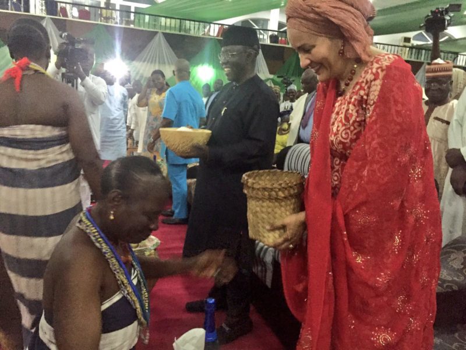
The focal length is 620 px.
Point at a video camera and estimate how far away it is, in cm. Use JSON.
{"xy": [72, 56], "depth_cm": 363.1}
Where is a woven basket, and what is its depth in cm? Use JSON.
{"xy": [271, 201], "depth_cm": 223.9}
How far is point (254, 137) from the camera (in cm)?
286.0
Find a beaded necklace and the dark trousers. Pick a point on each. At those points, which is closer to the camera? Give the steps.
Beaded necklace: pixel (120, 271), depth ≈ 203.4 cm
Dark trousers: pixel (239, 282), depth ≈ 306.3 cm
Compare the depths: 203.4 < 306.3
Closer to the camera: beaded necklace
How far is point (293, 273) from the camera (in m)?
2.34
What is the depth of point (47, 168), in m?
2.60
